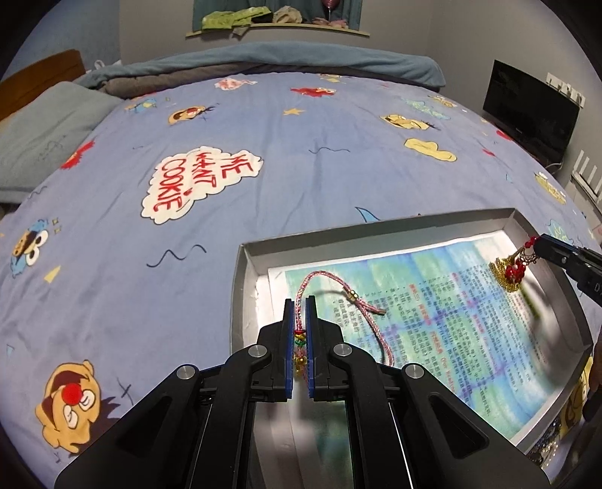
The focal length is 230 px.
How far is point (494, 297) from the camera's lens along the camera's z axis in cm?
14.8

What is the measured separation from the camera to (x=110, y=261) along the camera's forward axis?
0.168 metres

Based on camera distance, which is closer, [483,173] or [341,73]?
[483,173]

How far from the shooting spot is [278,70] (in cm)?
76.4

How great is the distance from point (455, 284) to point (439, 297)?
22 mm

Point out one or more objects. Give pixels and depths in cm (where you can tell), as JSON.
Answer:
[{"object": "pendant", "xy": [512, 273]}, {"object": "shallow grey box", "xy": [241, 286], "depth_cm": 13.7}, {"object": "blue cartoon-print bedsheet", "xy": [263, 120], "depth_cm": 37.2}, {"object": "dark TV", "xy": [531, 113]}, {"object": "pink braided cord bracelet", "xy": [361, 305]}]

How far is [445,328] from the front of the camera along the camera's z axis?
13.7 cm

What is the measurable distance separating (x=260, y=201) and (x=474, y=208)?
25.8 centimetres

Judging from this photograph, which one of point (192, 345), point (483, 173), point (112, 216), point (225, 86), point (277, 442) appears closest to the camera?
point (277, 442)

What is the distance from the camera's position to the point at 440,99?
0.701m

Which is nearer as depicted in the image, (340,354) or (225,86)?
(340,354)

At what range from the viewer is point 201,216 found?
8.15 inches

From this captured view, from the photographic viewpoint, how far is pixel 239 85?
0.586m

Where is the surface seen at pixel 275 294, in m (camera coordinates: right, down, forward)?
(-0.018, 0.032, 0.159)

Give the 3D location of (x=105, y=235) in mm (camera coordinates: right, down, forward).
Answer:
(-213, -14, 186)

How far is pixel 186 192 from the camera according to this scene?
230mm

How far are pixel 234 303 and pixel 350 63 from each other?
109.1cm

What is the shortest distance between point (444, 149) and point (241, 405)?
0.460 meters
